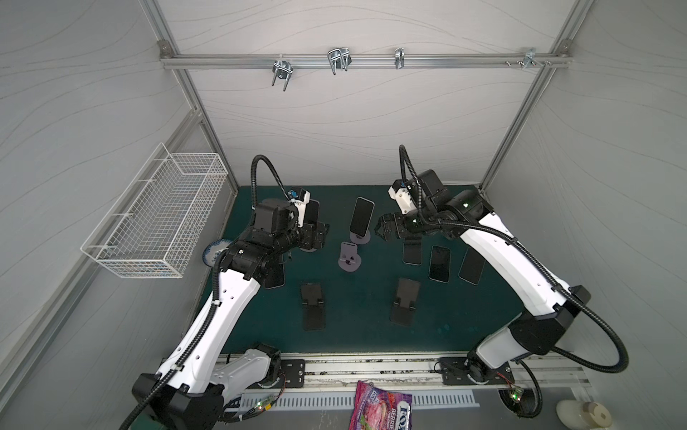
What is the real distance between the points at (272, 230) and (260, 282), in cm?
9.9
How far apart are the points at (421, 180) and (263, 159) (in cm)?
33.3
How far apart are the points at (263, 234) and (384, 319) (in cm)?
53.5
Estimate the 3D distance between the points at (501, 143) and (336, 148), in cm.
69.3
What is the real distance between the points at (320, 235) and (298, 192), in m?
0.118
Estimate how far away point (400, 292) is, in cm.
81.6
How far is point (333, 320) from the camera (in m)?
0.851
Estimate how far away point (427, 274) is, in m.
0.953
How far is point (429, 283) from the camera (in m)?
0.945
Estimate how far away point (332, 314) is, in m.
0.872
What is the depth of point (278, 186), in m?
0.598
